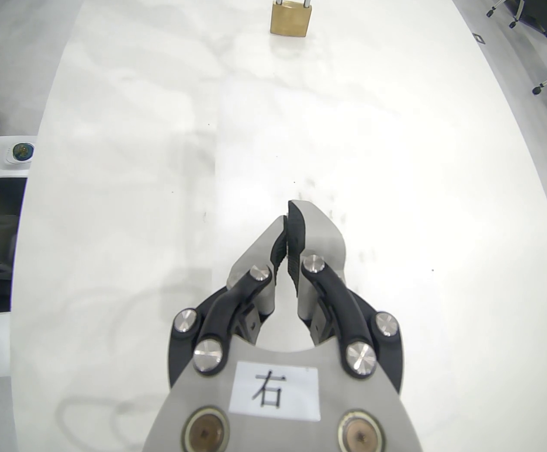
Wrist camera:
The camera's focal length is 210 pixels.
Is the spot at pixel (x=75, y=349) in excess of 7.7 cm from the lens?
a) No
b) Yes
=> b
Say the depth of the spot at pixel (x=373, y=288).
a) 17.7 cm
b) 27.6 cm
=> a
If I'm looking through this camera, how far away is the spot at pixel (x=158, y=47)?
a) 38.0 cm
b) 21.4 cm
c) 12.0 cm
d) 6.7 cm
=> b
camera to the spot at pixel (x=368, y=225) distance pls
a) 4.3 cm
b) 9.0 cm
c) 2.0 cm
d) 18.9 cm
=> d
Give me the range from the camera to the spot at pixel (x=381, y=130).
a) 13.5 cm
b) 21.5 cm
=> b
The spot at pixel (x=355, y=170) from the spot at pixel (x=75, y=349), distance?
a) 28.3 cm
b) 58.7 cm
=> a
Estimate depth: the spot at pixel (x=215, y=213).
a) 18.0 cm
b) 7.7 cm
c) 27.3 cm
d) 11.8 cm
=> a
